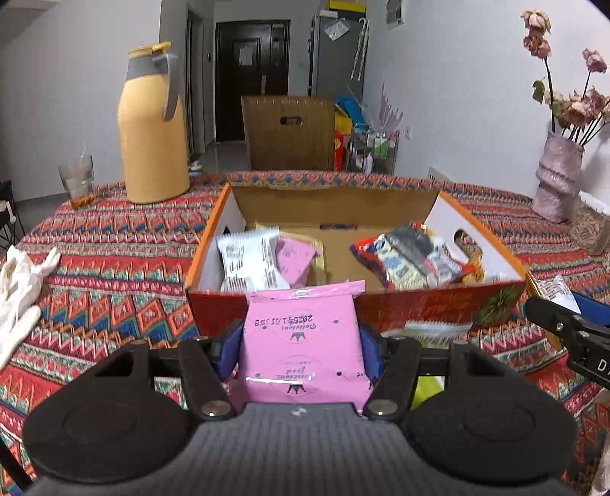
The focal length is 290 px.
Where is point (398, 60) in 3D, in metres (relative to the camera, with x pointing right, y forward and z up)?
(0.734, 1.691, 1.466)

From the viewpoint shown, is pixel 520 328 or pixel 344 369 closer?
pixel 344 369

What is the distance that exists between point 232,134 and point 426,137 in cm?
364.7

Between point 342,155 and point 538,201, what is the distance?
1.460 m

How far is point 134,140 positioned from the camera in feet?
1.387

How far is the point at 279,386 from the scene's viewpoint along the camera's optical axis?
0.358 ft

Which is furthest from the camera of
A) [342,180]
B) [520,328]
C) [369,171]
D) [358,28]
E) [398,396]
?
[358,28]

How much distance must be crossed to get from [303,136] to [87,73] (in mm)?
2525

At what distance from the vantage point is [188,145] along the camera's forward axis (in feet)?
10.381

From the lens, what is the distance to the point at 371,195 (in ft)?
1.313

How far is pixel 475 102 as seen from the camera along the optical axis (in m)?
0.988

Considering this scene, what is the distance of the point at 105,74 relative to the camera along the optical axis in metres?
1.809

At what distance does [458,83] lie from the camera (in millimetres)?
1086

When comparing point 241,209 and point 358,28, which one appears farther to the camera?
point 358,28

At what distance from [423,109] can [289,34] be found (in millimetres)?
3383

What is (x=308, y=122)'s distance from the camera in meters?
1.080

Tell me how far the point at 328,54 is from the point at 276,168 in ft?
7.012

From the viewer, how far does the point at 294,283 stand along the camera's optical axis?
0.247 meters

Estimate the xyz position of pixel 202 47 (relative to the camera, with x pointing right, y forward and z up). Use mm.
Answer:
(-1376, 3033, 2887)

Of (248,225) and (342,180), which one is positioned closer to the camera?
(248,225)

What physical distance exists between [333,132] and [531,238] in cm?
89.4

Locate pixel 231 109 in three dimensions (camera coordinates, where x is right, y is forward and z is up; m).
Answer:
(-1.134, 4.125, 2.369)

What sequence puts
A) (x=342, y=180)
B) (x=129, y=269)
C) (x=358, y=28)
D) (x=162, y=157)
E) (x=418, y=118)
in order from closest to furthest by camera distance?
(x=129, y=269) < (x=162, y=157) < (x=342, y=180) < (x=418, y=118) < (x=358, y=28)
